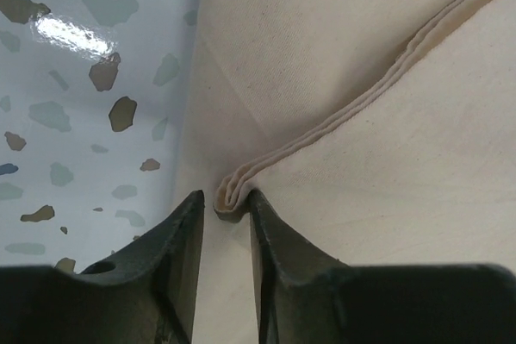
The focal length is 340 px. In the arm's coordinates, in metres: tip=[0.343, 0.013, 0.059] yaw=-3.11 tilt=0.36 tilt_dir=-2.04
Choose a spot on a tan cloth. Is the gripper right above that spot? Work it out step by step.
Tan cloth: pixel (307, 12)
Spot straight below the gripper: (216, 145)
Offset right in the image ≈ 0.045 m
Offset up in the image ≈ 0.069 m
Image right, in the arm's axes = (cos(yaw), sin(yaw)) = (cos(-3.11), sin(-3.11)) = (-1.000, -0.032)
Image up, in the arm's axes = (-sin(yaw), cos(yaw)) = (0.032, -1.000)
Move = offset right × image right + offset up × image up = 0.045 × (-1.000, -0.032) + 0.069 × (0.032, -1.000) = (-0.043, -0.070) m
New position = tip + move = (0.343, 0.013) + (-0.043, -0.070) = (0.300, -0.057) m
Length of the move = √((-0.043)² + (-0.070)²) = 0.082 m
Lined up (within 0.02 m)? 0.082 ≥ 0.02, so no
